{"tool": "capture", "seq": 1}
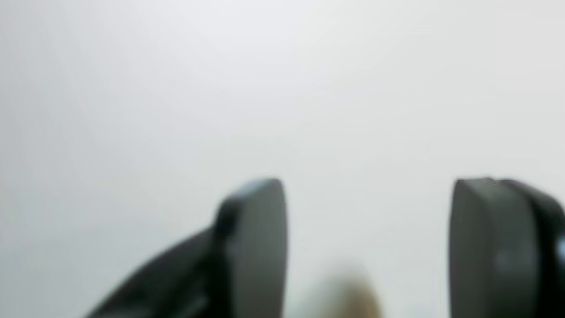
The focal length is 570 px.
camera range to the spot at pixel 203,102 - 15.0 centimeters
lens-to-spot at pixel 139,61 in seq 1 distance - 14.8 centimeters
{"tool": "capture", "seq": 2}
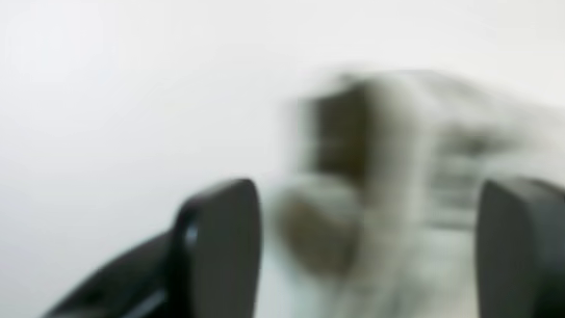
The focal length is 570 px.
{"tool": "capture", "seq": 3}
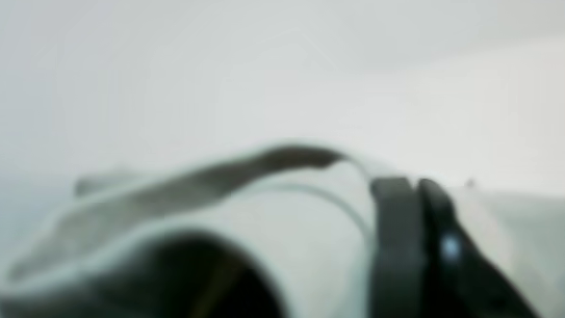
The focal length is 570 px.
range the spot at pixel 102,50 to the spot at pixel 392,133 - 11.6 centimeters
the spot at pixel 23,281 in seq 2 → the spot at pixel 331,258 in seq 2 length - 12.8 centimeters
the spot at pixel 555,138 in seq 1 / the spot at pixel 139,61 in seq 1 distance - 12.5 centimeters
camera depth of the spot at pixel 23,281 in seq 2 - 22.7 centimeters
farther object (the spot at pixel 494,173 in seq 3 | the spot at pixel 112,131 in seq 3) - the spot at pixel 494,173 in seq 3
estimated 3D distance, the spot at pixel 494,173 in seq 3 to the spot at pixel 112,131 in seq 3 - 18.0 centimeters
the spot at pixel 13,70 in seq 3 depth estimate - 17.7 centimeters
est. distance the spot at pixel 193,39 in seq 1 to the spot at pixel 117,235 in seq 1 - 5.2 centimeters
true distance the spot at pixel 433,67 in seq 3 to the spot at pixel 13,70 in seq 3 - 17.1 centimeters
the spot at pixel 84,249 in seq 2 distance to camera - 23.8 centimeters
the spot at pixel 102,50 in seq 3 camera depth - 19.1 centimeters
